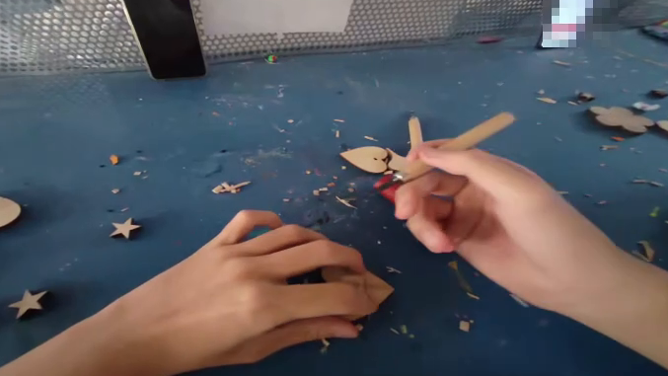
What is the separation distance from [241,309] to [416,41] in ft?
1.963

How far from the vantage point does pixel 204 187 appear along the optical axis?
0.912 feet

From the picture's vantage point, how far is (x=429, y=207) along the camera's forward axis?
0.220 metres

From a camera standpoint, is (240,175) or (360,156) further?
(360,156)

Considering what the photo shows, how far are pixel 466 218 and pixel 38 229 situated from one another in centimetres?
32.5

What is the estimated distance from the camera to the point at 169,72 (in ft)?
1.198

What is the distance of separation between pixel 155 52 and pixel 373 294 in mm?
418

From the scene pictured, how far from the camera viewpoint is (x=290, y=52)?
1.519 ft

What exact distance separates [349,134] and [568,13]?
0.529 metres

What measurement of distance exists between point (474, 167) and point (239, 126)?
253mm

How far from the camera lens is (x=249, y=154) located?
0.316m

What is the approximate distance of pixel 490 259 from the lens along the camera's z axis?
0.219 metres

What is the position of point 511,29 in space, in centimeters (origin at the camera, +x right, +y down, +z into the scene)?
(35.8, -42.9, 64.8)

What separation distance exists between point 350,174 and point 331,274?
0.129m

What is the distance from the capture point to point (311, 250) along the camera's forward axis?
191 millimetres

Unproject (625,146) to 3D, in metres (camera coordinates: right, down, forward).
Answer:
(0.332, -0.068, 0.412)

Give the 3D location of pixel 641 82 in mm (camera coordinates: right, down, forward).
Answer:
(475, -223, 546)

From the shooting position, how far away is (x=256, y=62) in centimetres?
44.8

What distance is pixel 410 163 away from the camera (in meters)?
0.211
